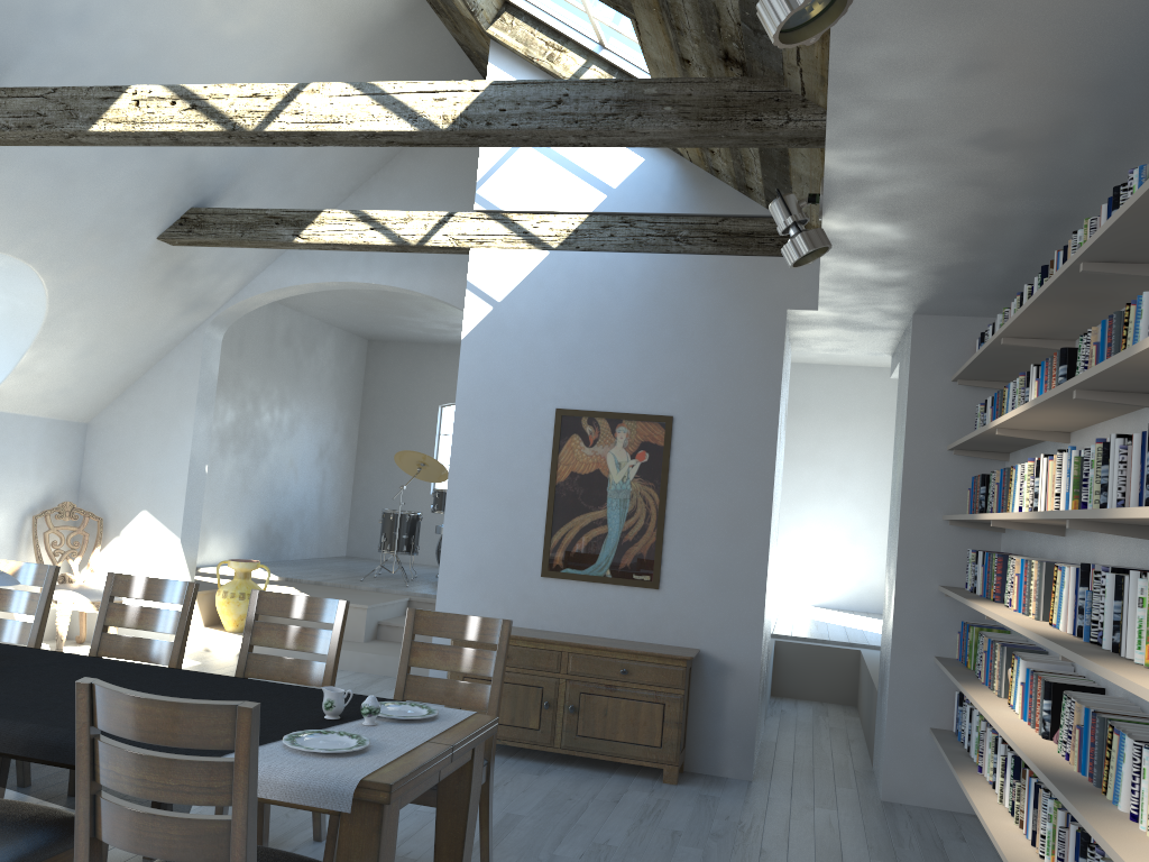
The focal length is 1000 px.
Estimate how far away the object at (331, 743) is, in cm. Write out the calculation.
Edges: (282, 741), (369, 741)
Actual span ≈ 25.4 cm
Apparent span = 369 − 282 = 87 px
Depth = focal length × actual span / apparent span = 1000 × 25.4 / 87 = 292.0 cm
